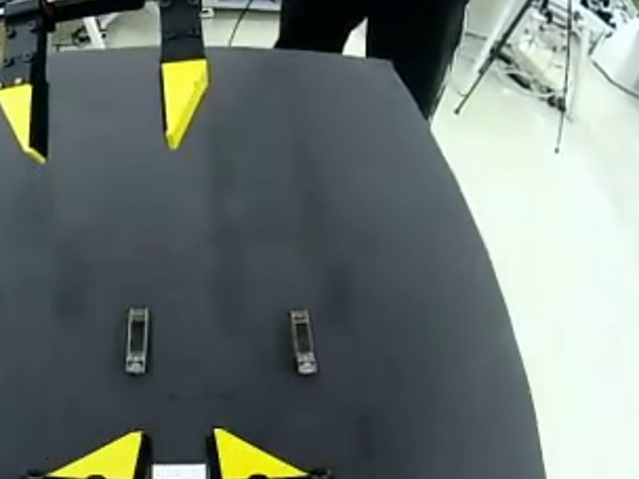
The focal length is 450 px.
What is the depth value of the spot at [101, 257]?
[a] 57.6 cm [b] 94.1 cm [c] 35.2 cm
[c]
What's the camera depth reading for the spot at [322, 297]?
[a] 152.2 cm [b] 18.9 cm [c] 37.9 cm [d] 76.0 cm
[c]
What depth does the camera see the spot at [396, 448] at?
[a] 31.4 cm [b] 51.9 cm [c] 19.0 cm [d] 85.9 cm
[a]
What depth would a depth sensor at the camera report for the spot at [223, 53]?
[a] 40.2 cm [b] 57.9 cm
[b]
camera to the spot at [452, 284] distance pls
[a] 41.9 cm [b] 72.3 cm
[a]
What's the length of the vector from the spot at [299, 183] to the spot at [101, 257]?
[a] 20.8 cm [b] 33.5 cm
[a]
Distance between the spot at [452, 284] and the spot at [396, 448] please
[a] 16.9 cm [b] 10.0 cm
[a]
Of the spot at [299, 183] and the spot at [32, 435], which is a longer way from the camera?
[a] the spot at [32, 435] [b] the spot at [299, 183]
[b]
